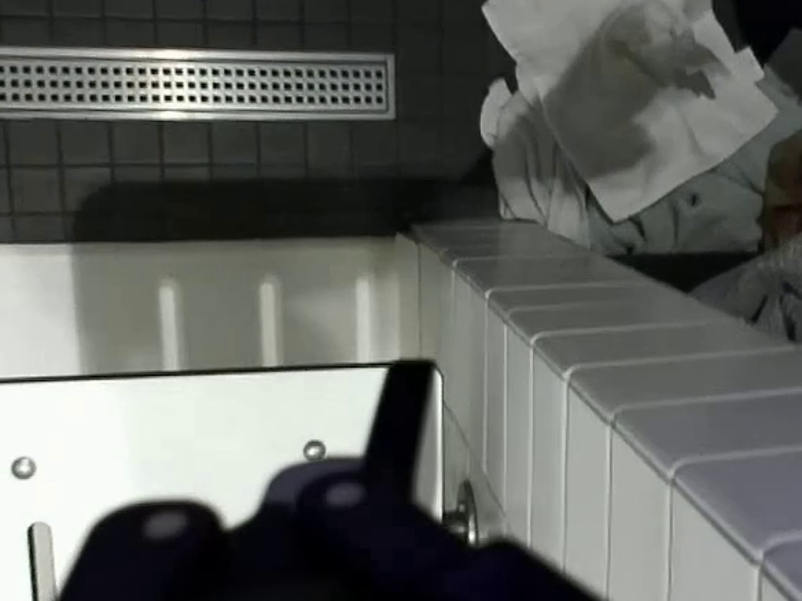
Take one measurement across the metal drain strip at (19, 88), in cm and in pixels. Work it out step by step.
Real size ~ 7.1 cm
Edge pixels: (19, 117), (20, 47)
Size in pixels = sqrt((20 - 19)**2 + (117 - 47)**2) = 70 px
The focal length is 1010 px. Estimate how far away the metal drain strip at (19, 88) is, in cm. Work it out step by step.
Depth = focal length * real size / size in pixels = 1010 * 7.1 / 70 = 102.4 cm
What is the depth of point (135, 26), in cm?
105.1
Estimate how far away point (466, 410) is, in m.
0.814
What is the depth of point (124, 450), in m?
0.661
